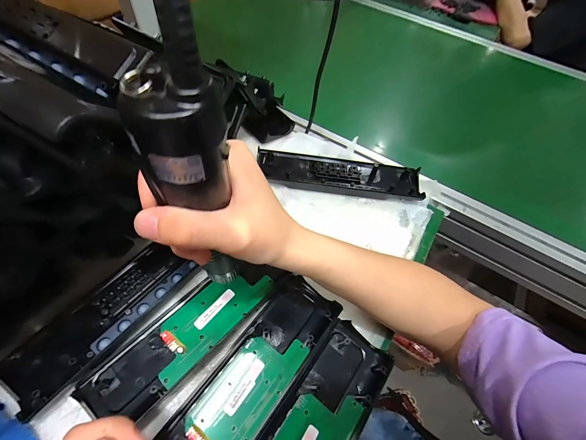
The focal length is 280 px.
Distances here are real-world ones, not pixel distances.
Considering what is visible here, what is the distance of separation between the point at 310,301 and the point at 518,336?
0.188 m

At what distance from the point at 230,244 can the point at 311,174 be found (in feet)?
0.947

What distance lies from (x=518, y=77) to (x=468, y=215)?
629 millimetres

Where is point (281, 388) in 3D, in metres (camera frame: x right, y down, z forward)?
(-0.010, 0.156, 0.260)

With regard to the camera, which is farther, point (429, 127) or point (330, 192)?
point (429, 127)

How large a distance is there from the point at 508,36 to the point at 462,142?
1.182 feet

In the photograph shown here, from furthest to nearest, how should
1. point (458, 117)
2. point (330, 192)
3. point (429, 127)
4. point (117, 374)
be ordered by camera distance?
point (429, 127), point (458, 117), point (330, 192), point (117, 374)

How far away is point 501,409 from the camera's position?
223 mm

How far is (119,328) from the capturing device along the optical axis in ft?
0.918

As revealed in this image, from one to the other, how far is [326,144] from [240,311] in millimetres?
303

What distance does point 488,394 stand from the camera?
0.234 metres

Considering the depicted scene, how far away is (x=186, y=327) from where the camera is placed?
28.1 cm

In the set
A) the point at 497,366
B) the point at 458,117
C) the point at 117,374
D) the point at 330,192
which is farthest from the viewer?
the point at 458,117

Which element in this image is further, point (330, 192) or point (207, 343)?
point (330, 192)

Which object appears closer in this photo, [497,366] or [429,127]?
[497,366]

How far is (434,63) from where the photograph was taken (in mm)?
980

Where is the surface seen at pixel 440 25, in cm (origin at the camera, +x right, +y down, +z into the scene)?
(44.6, -58.9, 84.7)

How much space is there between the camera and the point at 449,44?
0.863 meters

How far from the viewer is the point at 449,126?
44.86 inches

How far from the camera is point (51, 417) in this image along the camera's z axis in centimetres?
24.0

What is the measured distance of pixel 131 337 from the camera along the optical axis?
0.278 meters

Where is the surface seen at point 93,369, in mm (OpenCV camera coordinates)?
(-183, 137, 257)

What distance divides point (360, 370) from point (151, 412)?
7.83 inches
